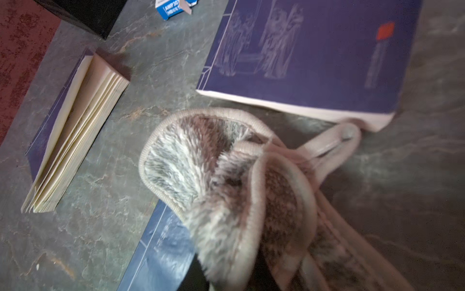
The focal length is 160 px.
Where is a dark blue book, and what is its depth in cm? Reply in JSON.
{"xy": [313, 59], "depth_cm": 10.0}
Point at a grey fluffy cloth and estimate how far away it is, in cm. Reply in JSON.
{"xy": [239, 186], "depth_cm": 7.9}
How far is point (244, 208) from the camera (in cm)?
6.7
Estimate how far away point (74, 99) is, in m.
0.18
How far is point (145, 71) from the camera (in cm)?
20.0
